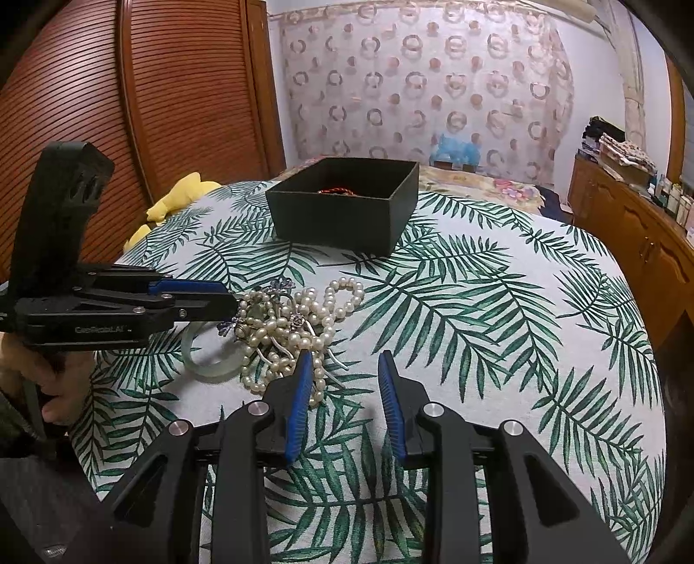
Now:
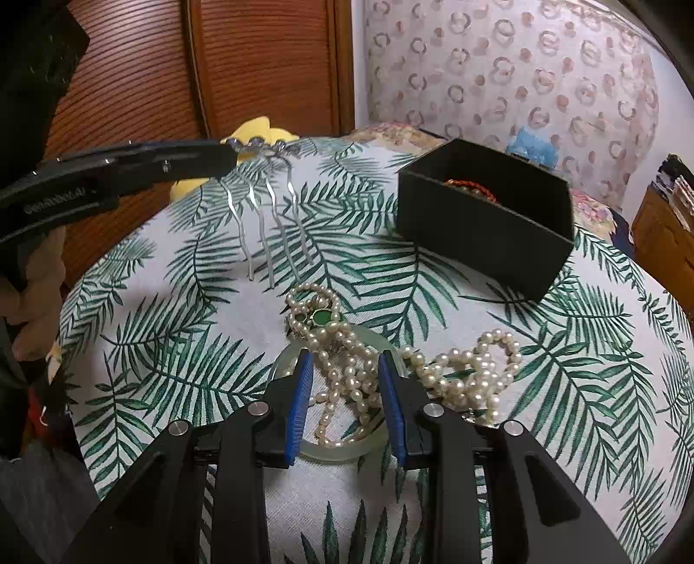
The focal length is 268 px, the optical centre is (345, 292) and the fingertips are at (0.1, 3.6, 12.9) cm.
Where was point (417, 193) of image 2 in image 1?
[280, 204]
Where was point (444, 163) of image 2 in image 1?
[315, 179]
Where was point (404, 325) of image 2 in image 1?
[274, 290]
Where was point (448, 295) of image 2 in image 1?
[310, 267]
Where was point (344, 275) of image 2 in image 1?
[238, 271]
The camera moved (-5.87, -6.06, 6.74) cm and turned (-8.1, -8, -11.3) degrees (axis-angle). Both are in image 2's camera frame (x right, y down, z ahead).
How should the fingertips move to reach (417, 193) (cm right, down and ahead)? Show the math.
Same point in image 1: (280, 204)
Lens distortion: too large to triangulate
Depth ≈ 17.0 cm
Right of the camera ≈ 5.0 cm
Down from the camera ≈ -6.8 cm
Offset = (right, down, depth) - fingertips = (5.0, -6.8, 17.0) - (0.1, 3.6, 12.9) = (4.9, -10.4, 4.1) cm
Would closing now pinch that exact spot? no
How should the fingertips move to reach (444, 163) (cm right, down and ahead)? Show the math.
Same point in image 1: (315, 179)
Lens distortion: too large to triangulate
Depth ≈ 22.2 cm
Right of the camera ≈ 9.5 cm
Down from the camera ≈ -12.3 cm
Offset = (right, down, depth) - fingertips = (9.5, -12.3, 22.2) - (0.1, 3.6, 12.9) = (9.4, -15.9, 9.3) cm
Would closing now pinch that exact spot? no
